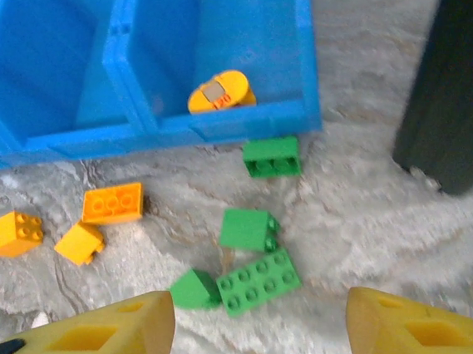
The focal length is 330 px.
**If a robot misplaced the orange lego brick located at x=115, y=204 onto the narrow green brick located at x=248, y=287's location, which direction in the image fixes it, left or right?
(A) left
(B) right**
(A)

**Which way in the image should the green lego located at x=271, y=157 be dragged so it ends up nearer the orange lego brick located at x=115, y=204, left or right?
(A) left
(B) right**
(A)

